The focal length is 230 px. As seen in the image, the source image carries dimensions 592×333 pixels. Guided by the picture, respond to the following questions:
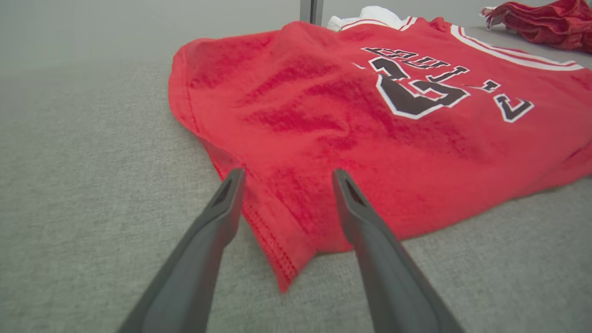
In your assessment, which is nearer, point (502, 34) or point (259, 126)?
point (259, 126)

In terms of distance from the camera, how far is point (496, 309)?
0.101 meters

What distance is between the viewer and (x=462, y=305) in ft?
0.336

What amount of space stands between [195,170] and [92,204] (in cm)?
6.1

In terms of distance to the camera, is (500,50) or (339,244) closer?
(339,244)

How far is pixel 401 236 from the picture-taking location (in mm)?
123

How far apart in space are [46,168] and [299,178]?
17.3 cm

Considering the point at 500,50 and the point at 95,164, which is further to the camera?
the point at 500,50

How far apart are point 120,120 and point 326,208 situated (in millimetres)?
177

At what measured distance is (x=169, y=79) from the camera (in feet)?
0.672

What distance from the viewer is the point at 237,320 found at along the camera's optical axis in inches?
3.82

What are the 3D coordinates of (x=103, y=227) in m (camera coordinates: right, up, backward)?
(-0.104, -0.036, -0.119)

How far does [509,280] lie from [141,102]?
283mm

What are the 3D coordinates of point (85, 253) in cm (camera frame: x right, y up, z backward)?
(-10.7, -4.7, -11.1)

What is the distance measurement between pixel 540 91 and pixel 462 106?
5.23 inches

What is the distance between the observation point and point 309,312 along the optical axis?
0.099 meters

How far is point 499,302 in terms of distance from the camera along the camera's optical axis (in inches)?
4.05

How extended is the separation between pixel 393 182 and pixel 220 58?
0.611 feet

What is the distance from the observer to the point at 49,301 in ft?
0.320

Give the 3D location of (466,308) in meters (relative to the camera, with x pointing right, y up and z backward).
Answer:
(0.080, -0.069, -0.102)

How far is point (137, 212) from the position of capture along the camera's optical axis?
125mm

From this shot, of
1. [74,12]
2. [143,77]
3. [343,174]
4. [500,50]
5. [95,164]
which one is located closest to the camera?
[343,174]

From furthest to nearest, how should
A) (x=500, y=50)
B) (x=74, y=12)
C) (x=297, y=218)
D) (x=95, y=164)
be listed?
(x=74, y=12) > (x=500, y=50) > (x=95, y=164) > (x=297, y=218)
